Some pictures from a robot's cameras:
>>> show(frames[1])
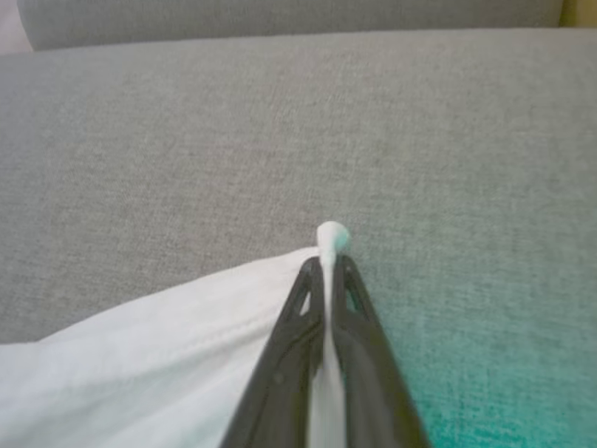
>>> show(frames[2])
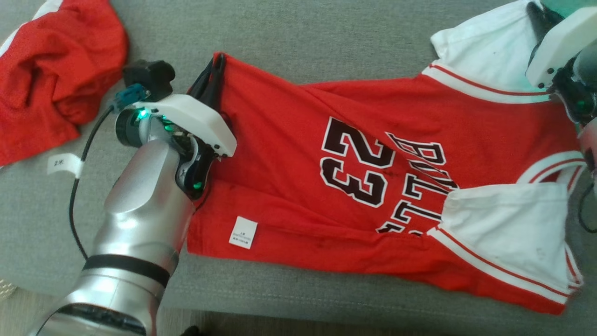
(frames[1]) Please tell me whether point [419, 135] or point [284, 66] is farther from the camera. I'd go with point [284, 66].
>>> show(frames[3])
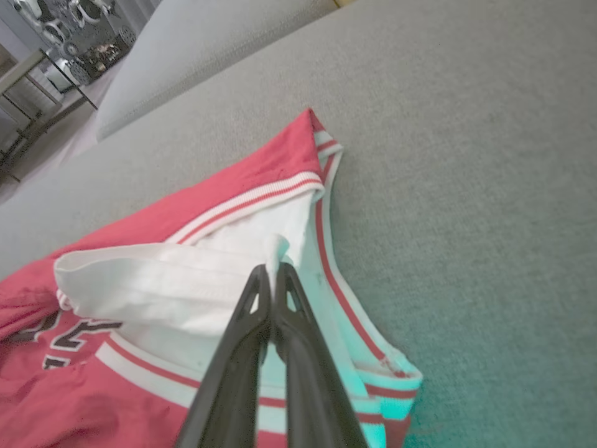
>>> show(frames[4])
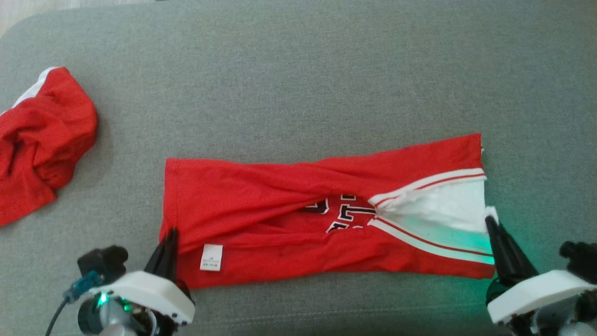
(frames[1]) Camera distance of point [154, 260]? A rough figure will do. 125 mm or so.
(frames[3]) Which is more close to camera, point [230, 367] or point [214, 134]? Point [230, 367] is closer to the camera.
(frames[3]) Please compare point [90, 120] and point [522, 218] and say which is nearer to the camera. Point [522, 218] is closer.
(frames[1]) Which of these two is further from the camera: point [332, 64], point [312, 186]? Point [332, 64] is further.
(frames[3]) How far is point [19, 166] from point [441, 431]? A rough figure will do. I get 2979 mm.
